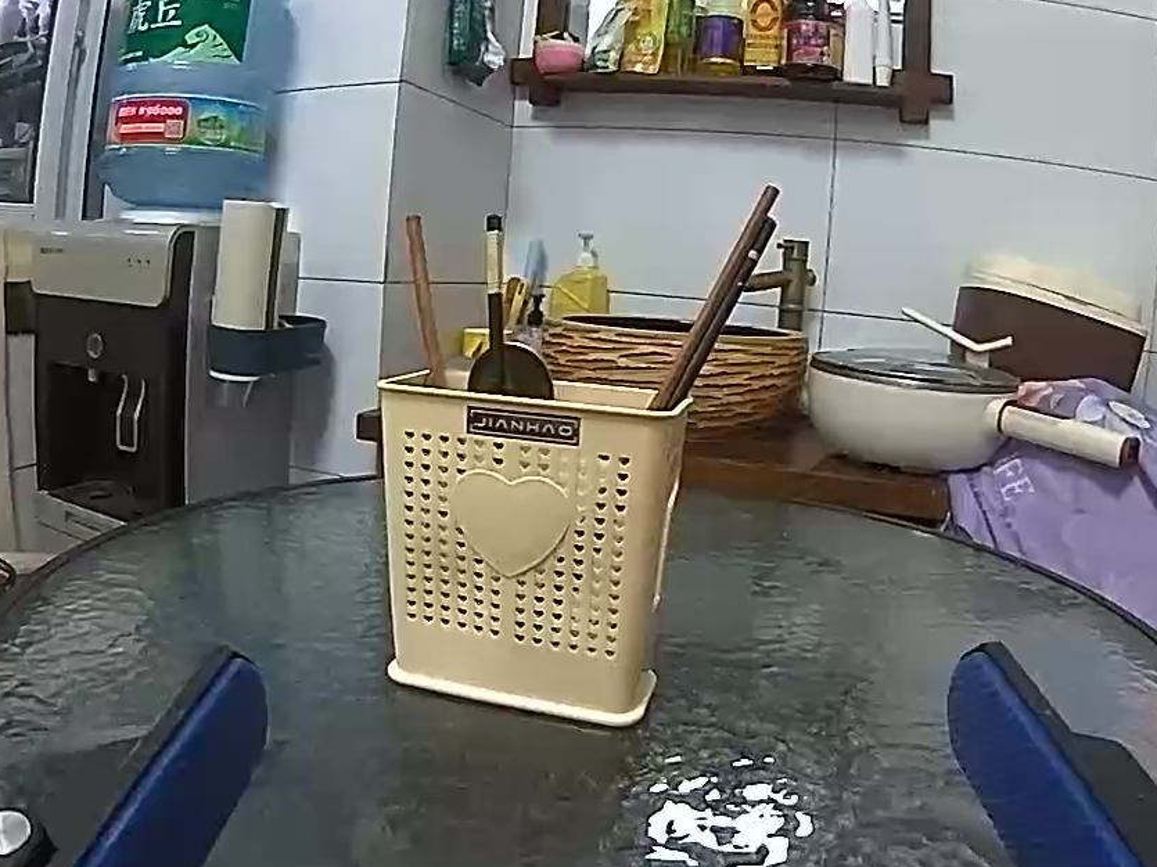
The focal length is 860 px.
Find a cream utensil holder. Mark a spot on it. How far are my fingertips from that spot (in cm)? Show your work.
Where the fingertips would meet: at (609, 640), depth ≈ 12.9 cm
Cream utensil holder: at (532, 513), depth ≈ 38.6 cm
Forward = object depth − fingertip depth = 38.6 − 12.9 = 25.7 cm
Right of the fingertips ≈ -3.3 cm
Down from the fingertips ≈ 1.3 cm
Total distance = √(forward² + right² + down²) = √(25.7² + (-3.3)² + 1.3²) = 25.9 cm
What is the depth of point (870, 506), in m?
0.98
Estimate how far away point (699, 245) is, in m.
1.47
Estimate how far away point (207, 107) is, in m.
1.05
